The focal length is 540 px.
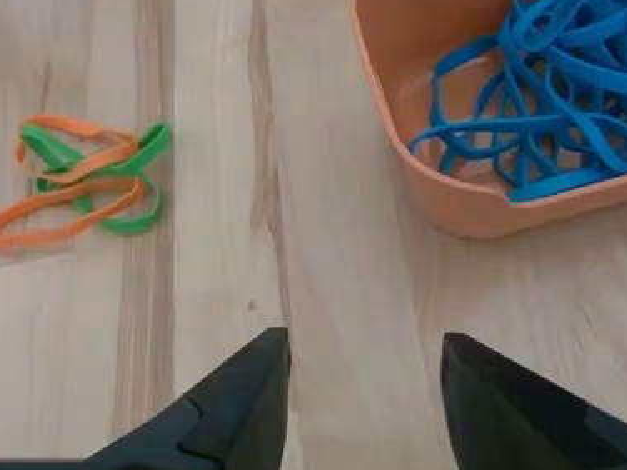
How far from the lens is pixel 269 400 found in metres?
0.078

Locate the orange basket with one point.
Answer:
(451,190)

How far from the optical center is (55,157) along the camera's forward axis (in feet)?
0.813

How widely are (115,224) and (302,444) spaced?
123 millimetres

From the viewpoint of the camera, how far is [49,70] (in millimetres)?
285

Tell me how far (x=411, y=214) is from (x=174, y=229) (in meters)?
0.099

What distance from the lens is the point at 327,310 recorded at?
8.00 inches

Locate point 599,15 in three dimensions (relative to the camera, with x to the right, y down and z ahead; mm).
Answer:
(99, -76, 188)

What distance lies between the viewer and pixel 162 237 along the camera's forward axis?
231 mm

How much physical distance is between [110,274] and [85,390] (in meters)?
0.048

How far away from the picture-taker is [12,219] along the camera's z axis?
250mm

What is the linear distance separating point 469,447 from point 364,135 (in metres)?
0.163

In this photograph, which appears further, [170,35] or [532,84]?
[170,35]

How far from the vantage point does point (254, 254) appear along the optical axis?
219mm

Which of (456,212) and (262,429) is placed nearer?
(262,429)

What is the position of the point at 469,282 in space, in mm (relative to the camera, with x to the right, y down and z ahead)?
(57, 18, 197)

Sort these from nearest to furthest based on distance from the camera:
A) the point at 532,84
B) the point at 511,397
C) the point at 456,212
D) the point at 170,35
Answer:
1. the point at 511,397
2. the point at 456,212
3. the point at 532,84
4. the point at 170,35

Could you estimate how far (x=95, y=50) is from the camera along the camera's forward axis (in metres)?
0.285
